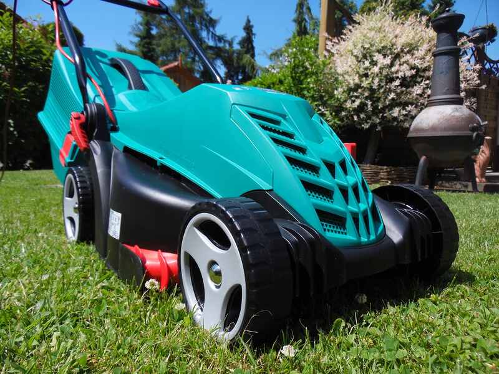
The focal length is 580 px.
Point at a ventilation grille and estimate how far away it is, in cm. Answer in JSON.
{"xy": [327, 183], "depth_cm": 70.8}
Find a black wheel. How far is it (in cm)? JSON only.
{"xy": [234, 270], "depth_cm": 60.6}
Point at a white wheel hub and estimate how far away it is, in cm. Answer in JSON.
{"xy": [213, 276], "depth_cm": 64.9}
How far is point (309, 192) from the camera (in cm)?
69.9
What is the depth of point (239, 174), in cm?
72.9
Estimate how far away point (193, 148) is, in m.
0.791
